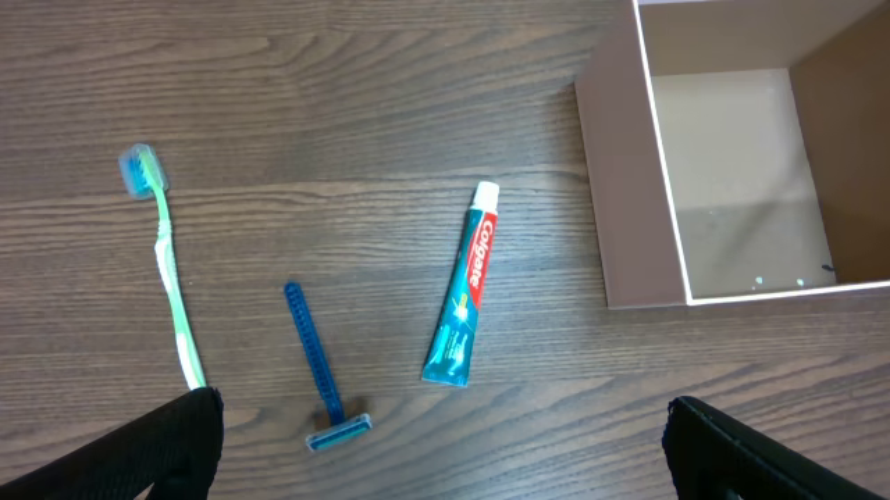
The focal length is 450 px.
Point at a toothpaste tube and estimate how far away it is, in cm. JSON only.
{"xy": [447, 368], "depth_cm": 31.3}
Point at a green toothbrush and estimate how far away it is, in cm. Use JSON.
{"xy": [141, 165], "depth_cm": 32.2}
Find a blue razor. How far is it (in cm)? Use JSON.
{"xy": [351, 428], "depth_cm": 29.9}
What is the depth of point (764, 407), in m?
0.33
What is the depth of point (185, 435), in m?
0.08
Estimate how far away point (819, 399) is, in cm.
33.3
